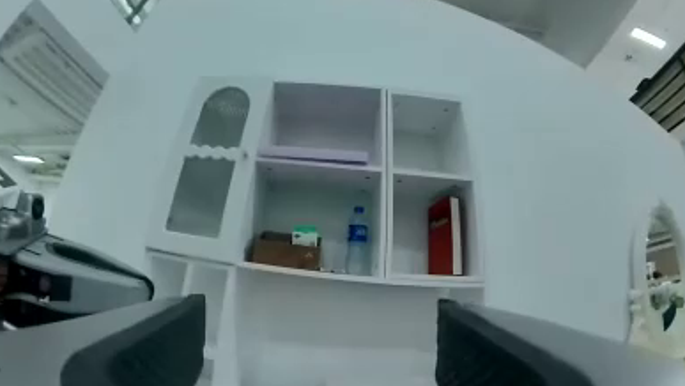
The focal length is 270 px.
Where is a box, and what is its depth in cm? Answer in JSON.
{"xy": [273, 247], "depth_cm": 75.8}
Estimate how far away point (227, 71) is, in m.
1.42
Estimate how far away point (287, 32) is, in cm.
152.6
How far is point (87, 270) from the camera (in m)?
0.15
